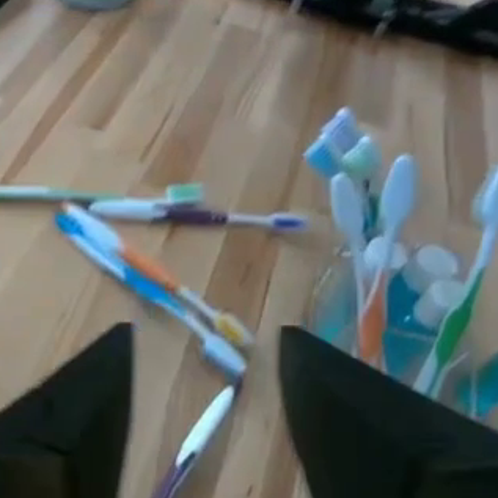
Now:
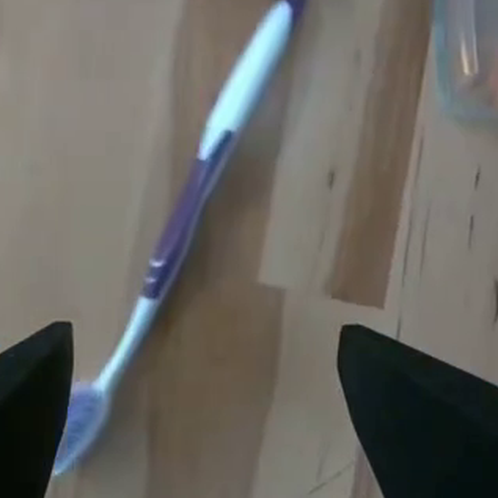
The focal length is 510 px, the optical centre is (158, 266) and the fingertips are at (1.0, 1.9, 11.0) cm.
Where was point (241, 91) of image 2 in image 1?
[201, 433]
